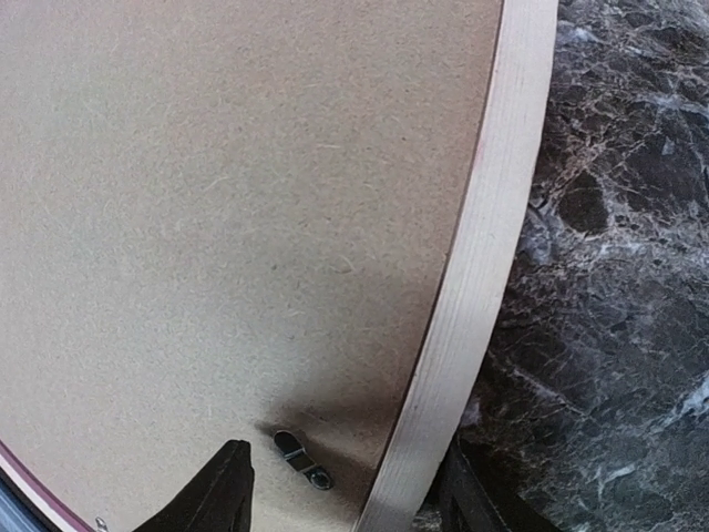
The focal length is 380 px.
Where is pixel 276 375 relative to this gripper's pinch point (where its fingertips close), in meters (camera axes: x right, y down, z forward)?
(-0.021, -0.020, 0.016)

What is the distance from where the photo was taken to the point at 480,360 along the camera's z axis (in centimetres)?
8.5

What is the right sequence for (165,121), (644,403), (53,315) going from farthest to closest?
(53,315) > (165,121) > (644,403)

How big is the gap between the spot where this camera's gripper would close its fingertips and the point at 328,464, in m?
0.017

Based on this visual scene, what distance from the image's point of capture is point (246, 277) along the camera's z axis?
0.363ft

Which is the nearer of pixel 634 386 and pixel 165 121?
pixel 634 386

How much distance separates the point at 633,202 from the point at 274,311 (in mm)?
111

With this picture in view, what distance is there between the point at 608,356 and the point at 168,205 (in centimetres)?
14.7

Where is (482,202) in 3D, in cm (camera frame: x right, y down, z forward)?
(3.2, -1.5, 8.4)

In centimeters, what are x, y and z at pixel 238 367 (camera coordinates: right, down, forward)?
(-3.3, 3.1, 11.2)

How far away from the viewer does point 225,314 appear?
0.370ft

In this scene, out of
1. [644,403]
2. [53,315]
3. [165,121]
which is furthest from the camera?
[53,315]

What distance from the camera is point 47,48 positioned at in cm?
13.9

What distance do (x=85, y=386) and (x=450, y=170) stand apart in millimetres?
165

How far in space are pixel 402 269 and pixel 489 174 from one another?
0.109ft

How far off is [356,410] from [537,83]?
0.102 m

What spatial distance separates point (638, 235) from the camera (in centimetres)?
8.7

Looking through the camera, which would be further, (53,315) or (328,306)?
(53,315)

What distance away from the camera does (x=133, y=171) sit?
0.398ft

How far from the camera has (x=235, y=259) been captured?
0.111 m

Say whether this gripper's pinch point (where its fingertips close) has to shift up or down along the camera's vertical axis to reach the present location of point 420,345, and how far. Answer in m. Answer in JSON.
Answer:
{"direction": "up", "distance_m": 0.031}

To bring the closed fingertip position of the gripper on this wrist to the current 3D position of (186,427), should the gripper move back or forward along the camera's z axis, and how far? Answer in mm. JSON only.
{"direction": "forward", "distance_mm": 26}

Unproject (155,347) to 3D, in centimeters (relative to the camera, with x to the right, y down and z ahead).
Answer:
(-6.7, 2.8, 12.1)

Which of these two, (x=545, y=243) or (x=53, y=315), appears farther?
(x=53, y=315)

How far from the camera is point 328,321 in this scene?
0.344ft

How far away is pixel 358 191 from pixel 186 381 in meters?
0.085

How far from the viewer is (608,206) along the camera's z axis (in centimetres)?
8.9
